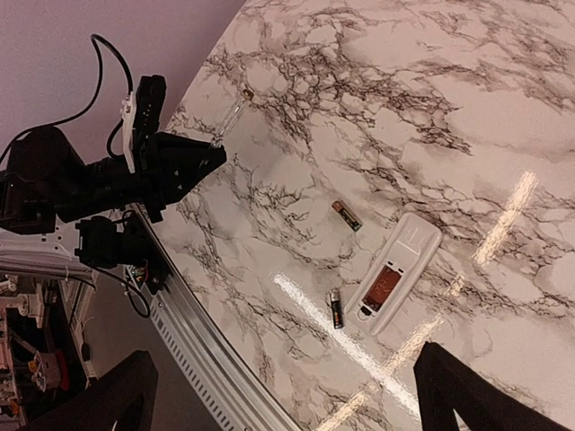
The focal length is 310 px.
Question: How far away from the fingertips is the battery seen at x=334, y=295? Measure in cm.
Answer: 25.5 cm

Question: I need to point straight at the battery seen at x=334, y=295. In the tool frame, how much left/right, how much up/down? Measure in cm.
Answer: right by 6.0 cm, down by 14.7 cm

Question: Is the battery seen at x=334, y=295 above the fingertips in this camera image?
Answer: yes

